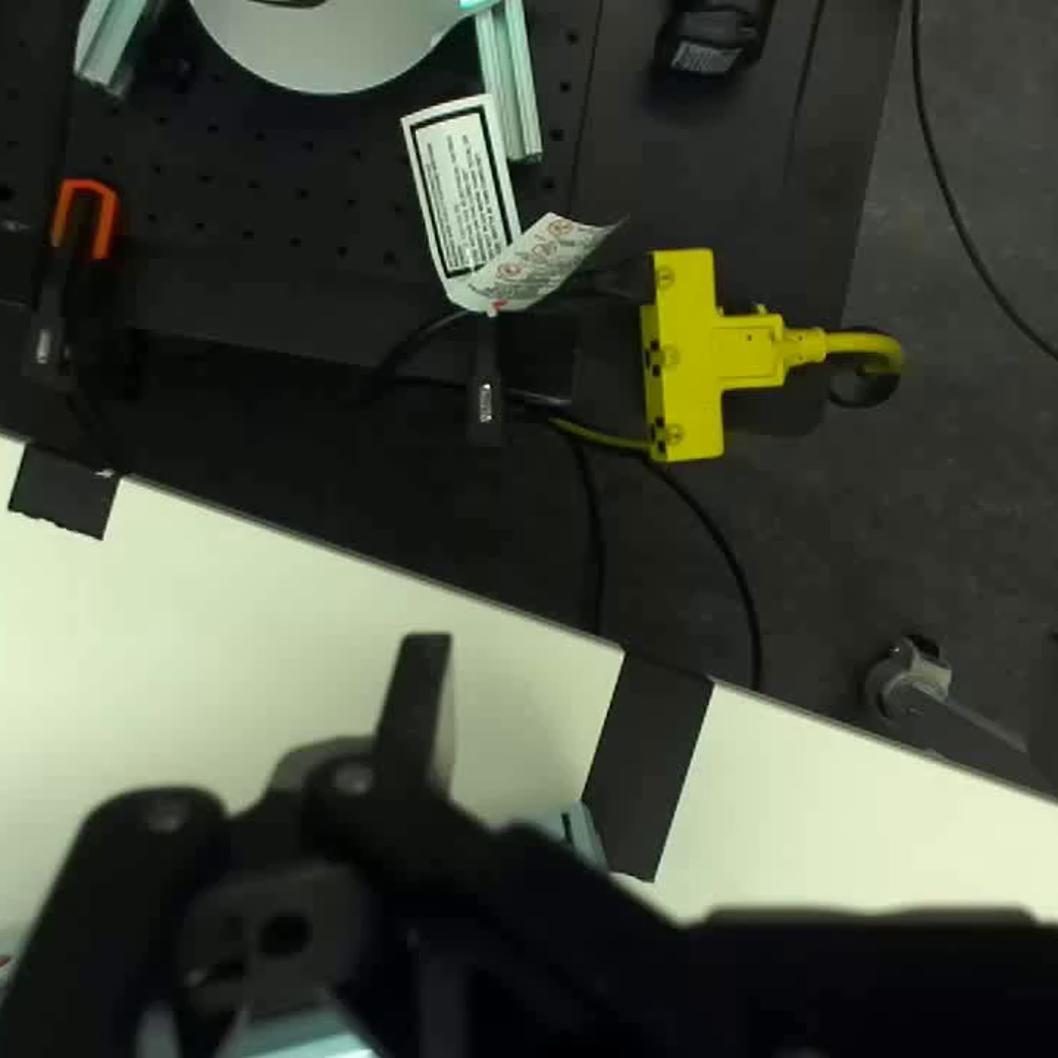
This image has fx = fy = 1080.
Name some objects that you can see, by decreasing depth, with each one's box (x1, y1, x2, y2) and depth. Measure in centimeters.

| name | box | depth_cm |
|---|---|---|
| orange and black clamp | [24, 179, 123, 392] | 56.2 |
| yellow power splitter | [641, 250, 904, 463] | 55.7 |
| white paper tag | [403, 94, 520, 310] | 53.6 |
| white paper tag | [456, 213, 620, 312] | 48.4 |

